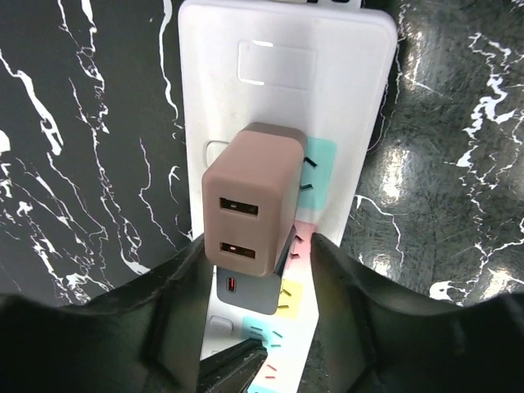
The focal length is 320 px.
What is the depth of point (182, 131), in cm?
17.6
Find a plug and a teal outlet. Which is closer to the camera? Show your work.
Plug: pixel (251, 182), depth ≈ 9.4 cm
Teal outlet: pixel (321, 151), depth ≈ 13.1 cm
Compare the depths: 9.4 < 13.1
Closer: plug
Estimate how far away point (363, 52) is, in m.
0.110
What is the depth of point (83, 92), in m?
0.179
